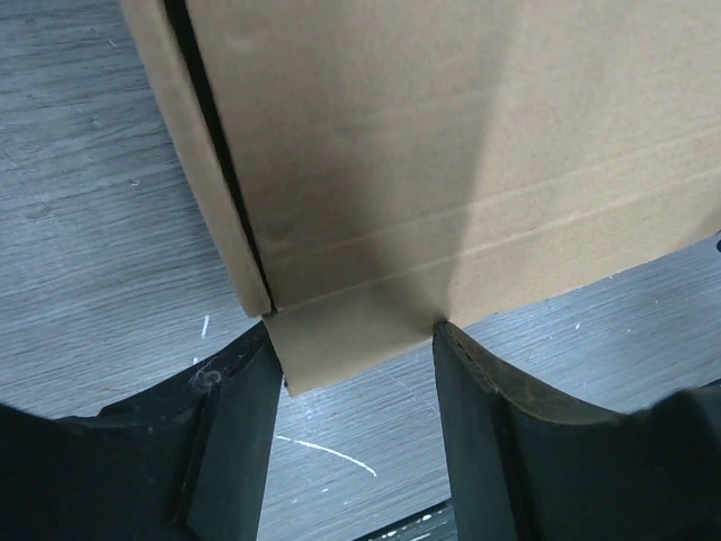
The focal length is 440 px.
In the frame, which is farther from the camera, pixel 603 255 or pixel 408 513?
pixel 408 513

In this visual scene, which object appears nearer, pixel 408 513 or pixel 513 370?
pixel 513 370

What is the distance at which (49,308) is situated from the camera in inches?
5.45

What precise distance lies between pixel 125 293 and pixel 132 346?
0.074 ft

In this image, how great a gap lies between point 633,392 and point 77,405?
0.347 meters

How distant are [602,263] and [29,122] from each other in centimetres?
18.6

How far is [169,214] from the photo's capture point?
13.7 cm

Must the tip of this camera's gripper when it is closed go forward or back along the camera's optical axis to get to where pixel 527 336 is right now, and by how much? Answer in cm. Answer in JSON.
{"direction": "forward", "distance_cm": 8.8}

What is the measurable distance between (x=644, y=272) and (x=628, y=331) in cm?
4.6

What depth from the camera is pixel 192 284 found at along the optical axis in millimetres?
152

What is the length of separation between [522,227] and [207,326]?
0.114 meters

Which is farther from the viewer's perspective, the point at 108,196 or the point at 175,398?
the point at 108,196

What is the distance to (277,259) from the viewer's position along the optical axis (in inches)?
4.22

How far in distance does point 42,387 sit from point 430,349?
0.518 ft

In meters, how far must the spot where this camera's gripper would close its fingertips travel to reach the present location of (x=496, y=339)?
0.109

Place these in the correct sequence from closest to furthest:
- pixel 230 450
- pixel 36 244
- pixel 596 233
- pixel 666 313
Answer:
pixel 230 450 < pixel 36 244 < pixel 596 233 < pixel 666 313

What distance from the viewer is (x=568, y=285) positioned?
166 mm

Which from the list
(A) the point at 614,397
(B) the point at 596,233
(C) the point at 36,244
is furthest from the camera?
(A) the point at 614,397

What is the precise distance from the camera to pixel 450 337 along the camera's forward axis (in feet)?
0.405

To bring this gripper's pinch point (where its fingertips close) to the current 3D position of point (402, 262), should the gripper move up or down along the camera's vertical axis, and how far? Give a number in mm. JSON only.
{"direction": "up", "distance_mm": 20}

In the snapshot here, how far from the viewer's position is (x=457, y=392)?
0.359 ft

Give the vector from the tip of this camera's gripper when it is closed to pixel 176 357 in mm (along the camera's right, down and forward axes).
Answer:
(-67, 15, 15)

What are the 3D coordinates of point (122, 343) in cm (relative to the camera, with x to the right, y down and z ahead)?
(-8.4, 2.5, 15.4)

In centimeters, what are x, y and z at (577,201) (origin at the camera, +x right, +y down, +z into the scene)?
(6.5, -2.1, 13.2)

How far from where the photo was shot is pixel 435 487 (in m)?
0.287

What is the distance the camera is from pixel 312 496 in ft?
0.797

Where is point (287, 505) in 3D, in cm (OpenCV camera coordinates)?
(-4.0, 12.7, 23.9)
